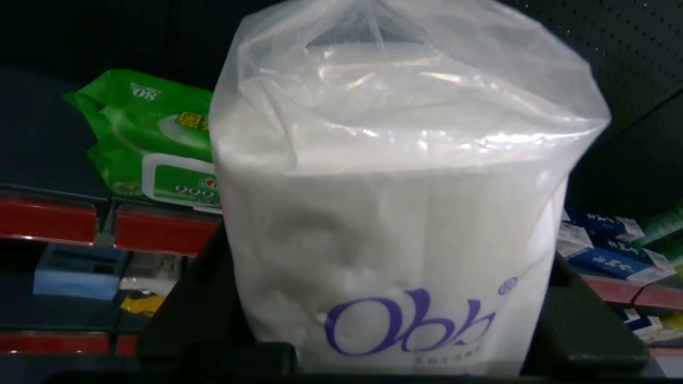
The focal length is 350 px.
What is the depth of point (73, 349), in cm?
57.0
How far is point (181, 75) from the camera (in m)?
0.457
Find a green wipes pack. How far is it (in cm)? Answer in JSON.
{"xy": [145, 111], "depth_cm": 23.4}
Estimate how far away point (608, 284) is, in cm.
57.5
